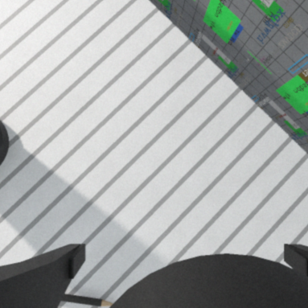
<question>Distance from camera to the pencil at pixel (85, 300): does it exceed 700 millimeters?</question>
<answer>no</answer>
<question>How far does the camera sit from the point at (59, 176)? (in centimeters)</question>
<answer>It's roughly 37.2 centimeters from the lens.</answer>
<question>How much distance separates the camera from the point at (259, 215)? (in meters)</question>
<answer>It's roughly 0.376 meters from the lens.</answer>
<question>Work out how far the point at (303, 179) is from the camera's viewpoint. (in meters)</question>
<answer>Roughly 0.384 meters from the viewpoint.</answer>
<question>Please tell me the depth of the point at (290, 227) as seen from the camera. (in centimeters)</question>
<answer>Depth: 37.6 centimeters.</answer>
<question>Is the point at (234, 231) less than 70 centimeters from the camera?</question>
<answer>yes</answer>
